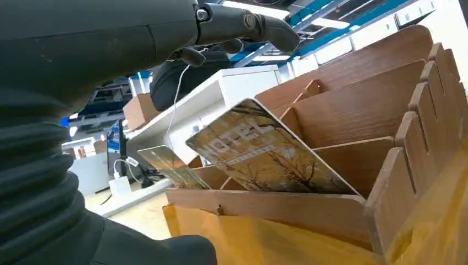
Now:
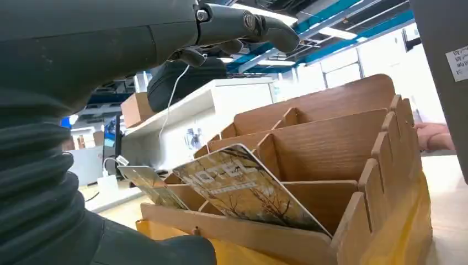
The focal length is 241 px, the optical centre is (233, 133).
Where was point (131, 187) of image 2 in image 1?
[143, 188]
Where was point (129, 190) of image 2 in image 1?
[142, 191]
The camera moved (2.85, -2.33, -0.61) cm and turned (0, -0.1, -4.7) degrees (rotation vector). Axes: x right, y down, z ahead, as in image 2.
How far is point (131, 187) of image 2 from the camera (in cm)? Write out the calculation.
Match in image 1: (143, 188)
Lens distortion: small
Corrected for the turn = (143, 188) rotated by (0, 0.1, 4.7) degrees = (139, 180)
Shift in x = 139 - 131 = 8 px, too small to triangulate
Depth ≈ 69.1 cm
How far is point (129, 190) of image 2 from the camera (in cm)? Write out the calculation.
Match in image 1: (142, 191)
Lens distortion: small
Corrected for the turn = (142, 191) rotated by (0, 0.1, 4.7) degrees = (138, 183)
Shift in x = 138 - 129 = 9 px, too small to triangulate
Depth ≈ 67.0 cm
